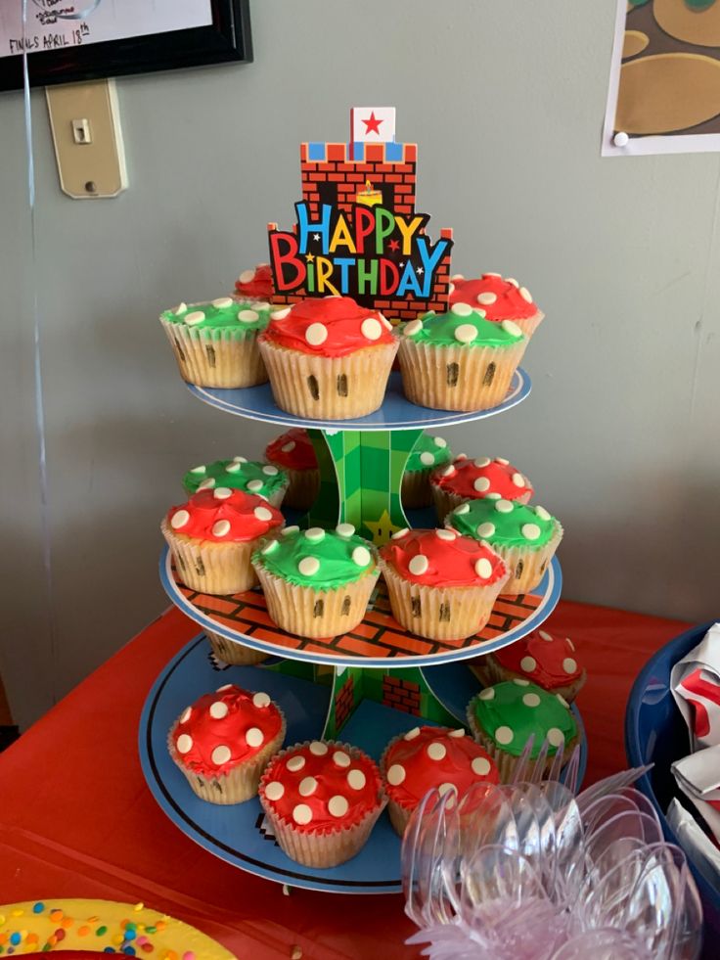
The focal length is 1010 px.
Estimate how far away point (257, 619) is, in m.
0.61
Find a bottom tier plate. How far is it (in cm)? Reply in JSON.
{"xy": [303, 724], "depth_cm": 69.6}
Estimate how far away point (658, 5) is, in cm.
69.3
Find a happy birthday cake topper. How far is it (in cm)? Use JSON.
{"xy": [362, 226], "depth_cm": 58.8}
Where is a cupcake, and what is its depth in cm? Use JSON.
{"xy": [328, 358], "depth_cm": 56.9}
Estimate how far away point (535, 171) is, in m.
0.77
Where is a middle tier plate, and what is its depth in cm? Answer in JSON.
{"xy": [369, 633], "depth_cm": 60.2}
